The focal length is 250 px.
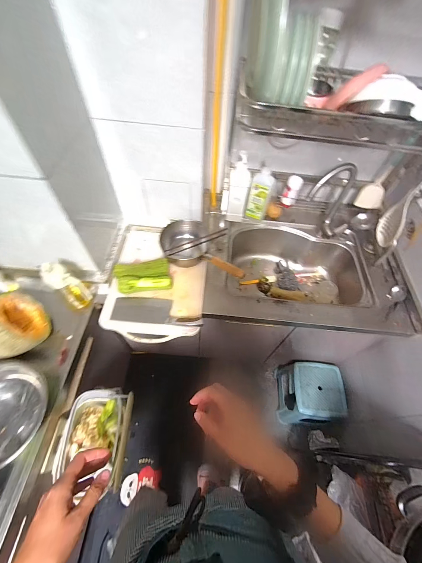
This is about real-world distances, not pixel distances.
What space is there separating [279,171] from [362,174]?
0.389m

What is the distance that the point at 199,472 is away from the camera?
117.9 cm

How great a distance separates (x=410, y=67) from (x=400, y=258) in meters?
0.598

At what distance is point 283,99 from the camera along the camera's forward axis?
56.2cm

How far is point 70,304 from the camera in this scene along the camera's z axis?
30.71 inches

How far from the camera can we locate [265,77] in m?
0.531

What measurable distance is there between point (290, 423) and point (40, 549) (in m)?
1.280

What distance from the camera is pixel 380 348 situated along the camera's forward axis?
0.994 meters

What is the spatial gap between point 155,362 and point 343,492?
100.8cm

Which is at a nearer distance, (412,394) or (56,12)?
(56,12)

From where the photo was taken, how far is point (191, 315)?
779 mm

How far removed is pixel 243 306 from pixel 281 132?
533mm

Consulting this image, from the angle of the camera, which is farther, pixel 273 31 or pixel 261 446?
pixel 273 31

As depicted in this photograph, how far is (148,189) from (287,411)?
1234 mm

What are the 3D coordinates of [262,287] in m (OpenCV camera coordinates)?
(0.245, 0.027, 1.177)

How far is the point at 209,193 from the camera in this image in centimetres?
105.8

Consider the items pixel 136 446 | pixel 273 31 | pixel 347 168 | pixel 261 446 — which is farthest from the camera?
pixel 136 446

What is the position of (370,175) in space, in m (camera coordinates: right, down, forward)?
(0.664, -0.440, 1.011)

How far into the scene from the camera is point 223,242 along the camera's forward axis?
3.216ft

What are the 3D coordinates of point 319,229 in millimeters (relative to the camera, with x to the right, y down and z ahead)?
(469, -226, 1056)

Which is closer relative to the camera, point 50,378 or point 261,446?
point 261,446

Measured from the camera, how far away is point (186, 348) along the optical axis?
1.345 metres

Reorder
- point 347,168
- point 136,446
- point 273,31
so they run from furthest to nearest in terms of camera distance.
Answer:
point 136,446 → point 347,168 → point 273,31
